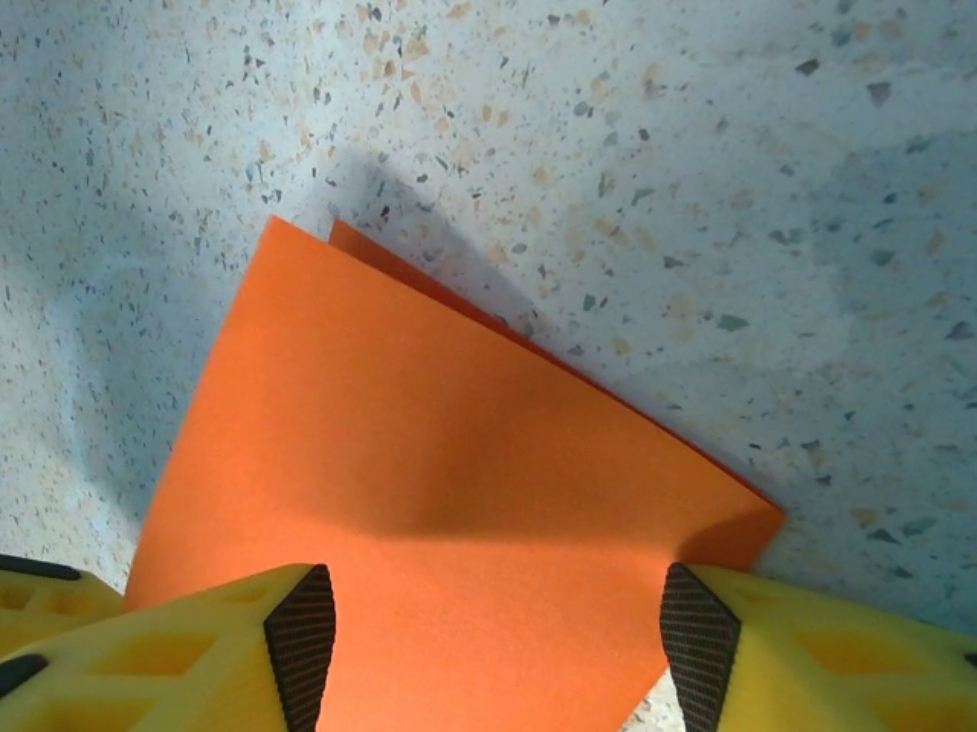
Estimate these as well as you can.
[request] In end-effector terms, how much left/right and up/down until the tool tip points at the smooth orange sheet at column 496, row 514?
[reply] Left: 0.000 m / up: 0.003 m
